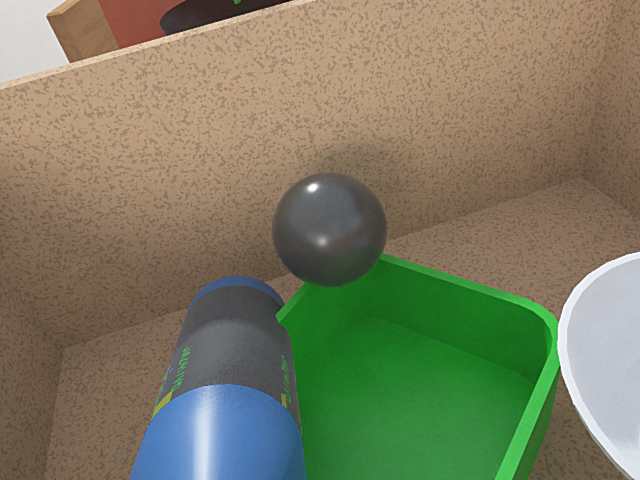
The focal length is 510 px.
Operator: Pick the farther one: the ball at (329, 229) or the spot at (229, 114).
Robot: The spot at (229, 114)
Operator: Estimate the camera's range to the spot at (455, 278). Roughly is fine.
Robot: 249 mm
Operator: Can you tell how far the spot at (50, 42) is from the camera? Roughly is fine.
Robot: 1943 mm
